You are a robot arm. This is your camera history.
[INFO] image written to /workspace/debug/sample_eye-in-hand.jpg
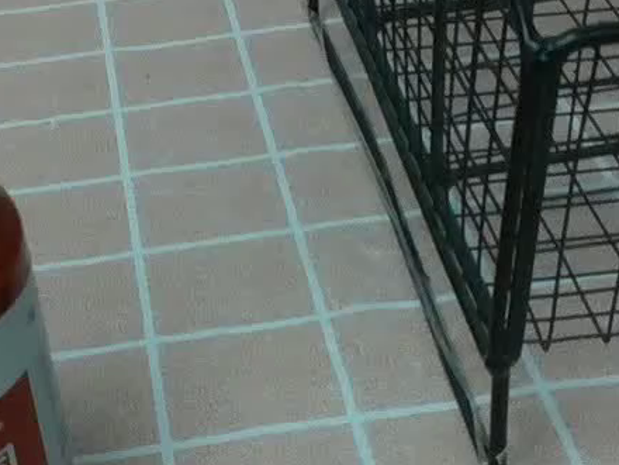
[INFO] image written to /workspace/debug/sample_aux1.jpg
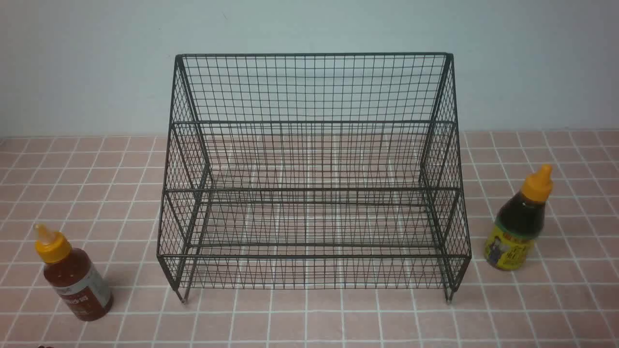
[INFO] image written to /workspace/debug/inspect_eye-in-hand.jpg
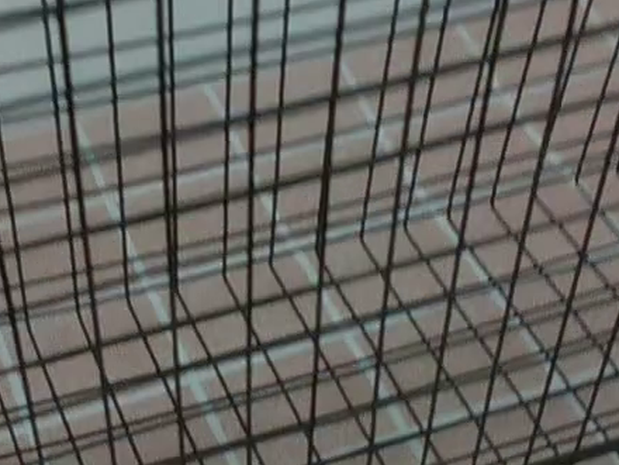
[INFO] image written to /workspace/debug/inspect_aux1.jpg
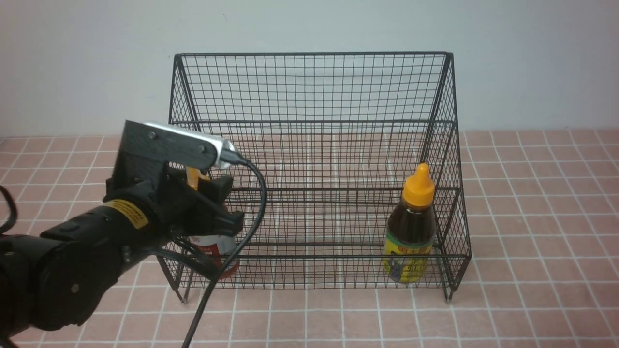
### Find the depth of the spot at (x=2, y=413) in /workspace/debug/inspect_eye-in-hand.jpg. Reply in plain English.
Its depth is about 35.1 cm.

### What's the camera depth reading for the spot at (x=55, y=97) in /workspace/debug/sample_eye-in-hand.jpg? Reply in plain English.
The spot at (x=55, y=97) in /workspace/debug/sample_eye-in-hand.jpg sits about 45.0 cm away.

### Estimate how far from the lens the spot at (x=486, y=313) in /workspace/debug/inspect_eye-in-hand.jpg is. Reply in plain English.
Looks like 40.1 cm.

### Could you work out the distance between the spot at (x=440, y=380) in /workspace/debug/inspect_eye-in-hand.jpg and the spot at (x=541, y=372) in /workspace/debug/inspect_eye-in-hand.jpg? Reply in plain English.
It's about 3.1 cm.

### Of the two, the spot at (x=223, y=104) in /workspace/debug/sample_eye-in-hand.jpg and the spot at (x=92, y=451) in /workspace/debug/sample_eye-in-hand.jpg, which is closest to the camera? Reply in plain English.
It's the spot at (x=92, y=451) in /workspace/debug/sample_eye-in-hand.jpg.

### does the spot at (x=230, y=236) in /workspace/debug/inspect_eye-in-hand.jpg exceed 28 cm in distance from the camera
yes

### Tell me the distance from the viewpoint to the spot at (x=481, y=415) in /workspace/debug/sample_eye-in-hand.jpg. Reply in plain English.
Depth: 32.2 cm.

